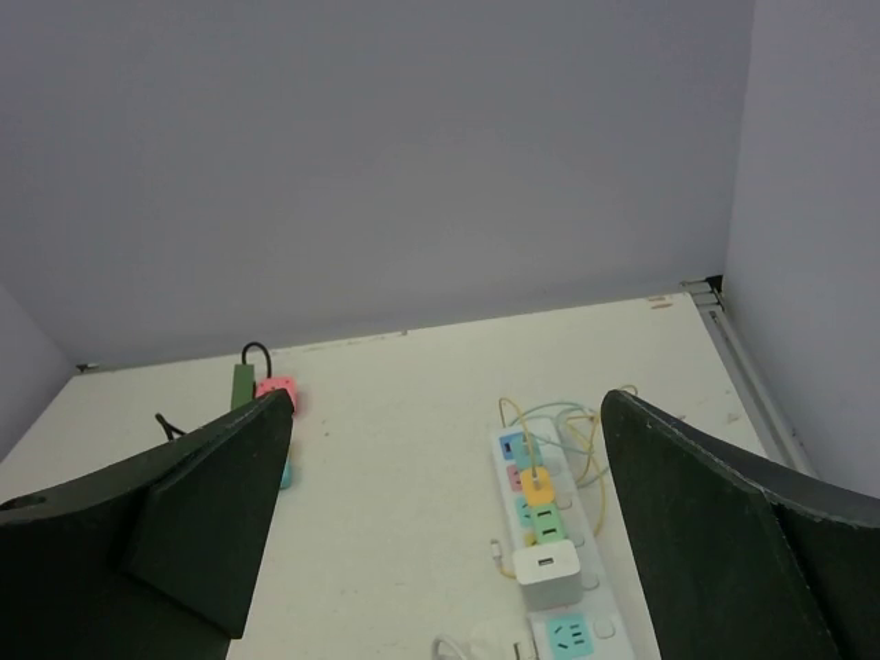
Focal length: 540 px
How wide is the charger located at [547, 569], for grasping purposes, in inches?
About 2.1 in.
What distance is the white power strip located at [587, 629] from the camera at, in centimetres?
Roughly 46.4 cm from the viewpoint.
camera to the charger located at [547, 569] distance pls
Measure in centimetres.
Maybe 45.3 cm.
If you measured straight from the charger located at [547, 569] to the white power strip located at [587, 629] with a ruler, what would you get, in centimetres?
Somewhere around 6.9 cm.
